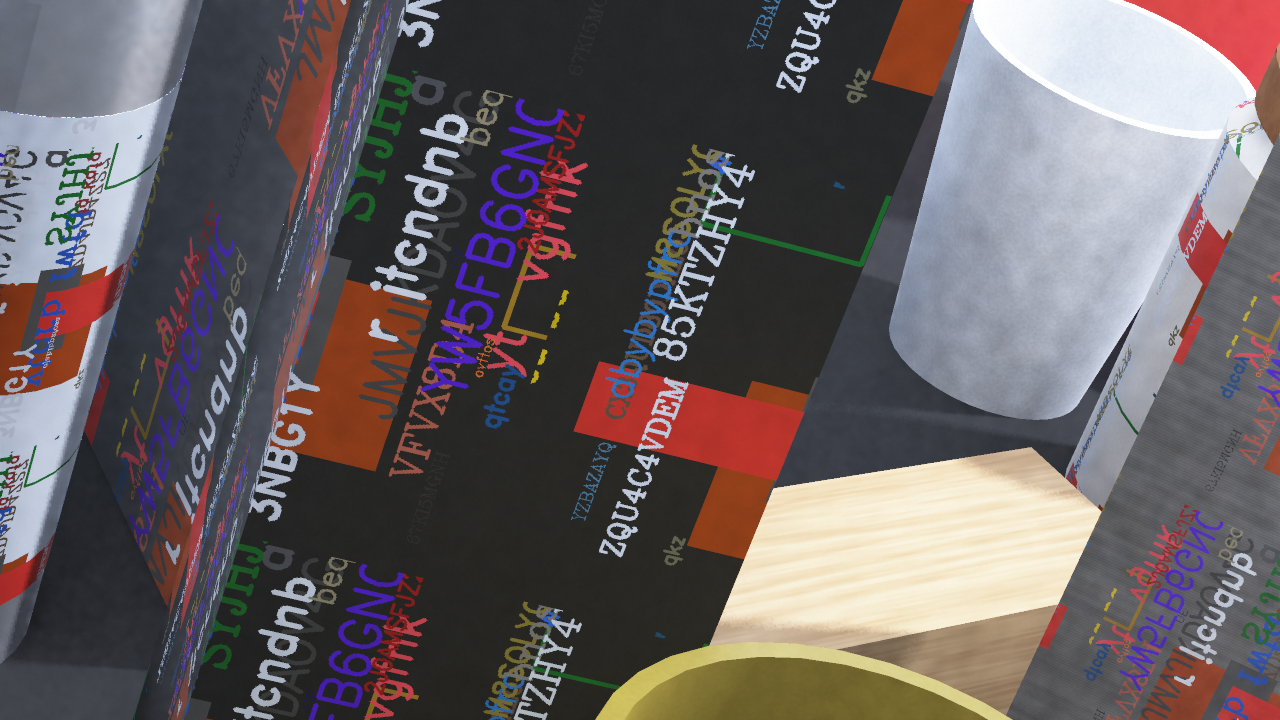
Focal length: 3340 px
Question: What's the range from the camera to the point at (236, 549) in centimetres? Roughly is fine. Leave out the unit.
Answer: 45

Question: Estimate the true distance between the cup at (1054, 196) and the point at (28, 503). (Unit: centimetres) Roughly is fine. Leave out the unit.
Answer: 26

Question: The point at (617, 55) closer than the cup at (1054, 196)? Write 1 for yes and 0 for no.
Answer: 1

Question: how far away is the point at (28, 503) from the camera in this shot
(Unit: centimetres) Roughly is fine. Leave out the unit.
Answer: 54

Question: Can you tell how far the point at (556, 510) is from the camera in centimetres? Roughly is fine. Leave out the unit.
Answer: 45

Question: Does the point at (182, 167) appear deeper in the image than the point at (682, 170)? Write 1 for yes and 0 for no.
Answer: 1

